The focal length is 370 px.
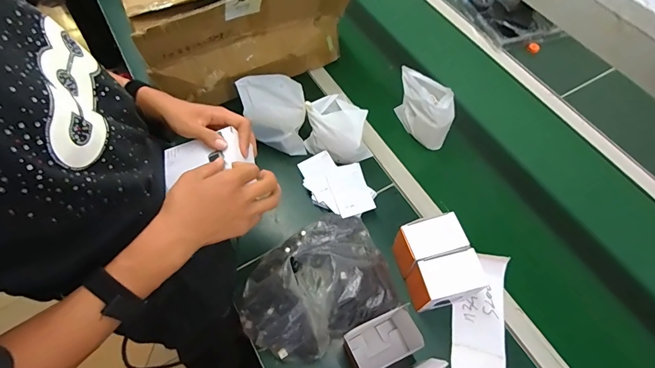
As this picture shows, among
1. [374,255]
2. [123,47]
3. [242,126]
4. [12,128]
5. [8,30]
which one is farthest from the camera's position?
[123,47]

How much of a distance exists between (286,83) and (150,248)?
463 millimetres

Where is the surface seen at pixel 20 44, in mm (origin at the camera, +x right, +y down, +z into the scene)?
(-270, -123, 327)

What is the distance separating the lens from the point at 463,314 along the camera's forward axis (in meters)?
0.662

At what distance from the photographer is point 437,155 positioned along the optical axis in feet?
3.527

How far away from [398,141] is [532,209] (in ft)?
1.306

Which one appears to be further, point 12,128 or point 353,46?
point 353,46

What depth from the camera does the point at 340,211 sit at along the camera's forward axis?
731 millimetres

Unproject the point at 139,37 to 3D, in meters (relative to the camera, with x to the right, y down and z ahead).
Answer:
(-0.311, -0.242, 0.614)

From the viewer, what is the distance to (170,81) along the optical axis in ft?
2.530

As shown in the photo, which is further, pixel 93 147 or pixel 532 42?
pixel 532 42

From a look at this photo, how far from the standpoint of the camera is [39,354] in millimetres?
328

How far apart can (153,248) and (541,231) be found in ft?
3.040

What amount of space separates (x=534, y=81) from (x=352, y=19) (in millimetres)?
497

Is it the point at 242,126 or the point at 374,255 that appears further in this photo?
the point at 374,255

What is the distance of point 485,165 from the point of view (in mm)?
1032

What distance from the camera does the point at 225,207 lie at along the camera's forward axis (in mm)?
418

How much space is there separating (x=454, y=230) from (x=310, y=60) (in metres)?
0.551

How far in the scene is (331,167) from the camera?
77.2 centimetres

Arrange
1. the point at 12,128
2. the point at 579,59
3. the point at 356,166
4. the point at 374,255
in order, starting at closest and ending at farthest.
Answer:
1. the point at 12,128
2. the point at 374,255
3. the point at 356,166
4. the point at 579,59

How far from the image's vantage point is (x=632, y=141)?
102.3 cm

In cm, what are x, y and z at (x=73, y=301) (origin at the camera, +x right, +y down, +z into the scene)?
(-23.9, 11.0, 34.9)

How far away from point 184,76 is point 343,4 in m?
0.375
